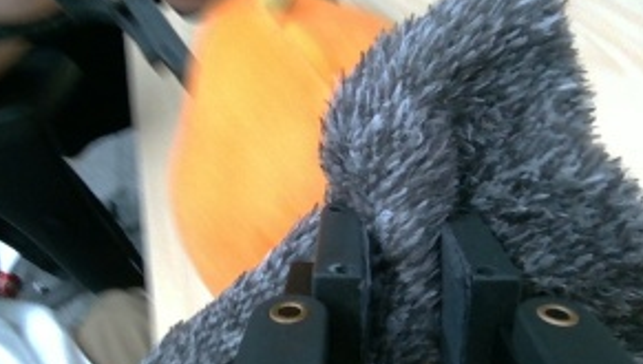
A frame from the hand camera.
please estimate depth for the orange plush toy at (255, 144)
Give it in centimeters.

about 14 cm

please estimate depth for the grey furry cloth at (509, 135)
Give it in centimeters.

about 9 cm

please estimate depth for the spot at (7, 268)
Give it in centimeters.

about 148 cm

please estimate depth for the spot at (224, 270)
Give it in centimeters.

about 14 cm

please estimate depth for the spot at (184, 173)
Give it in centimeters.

about 15 cm

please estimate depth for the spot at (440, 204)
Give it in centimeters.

about 9 cm

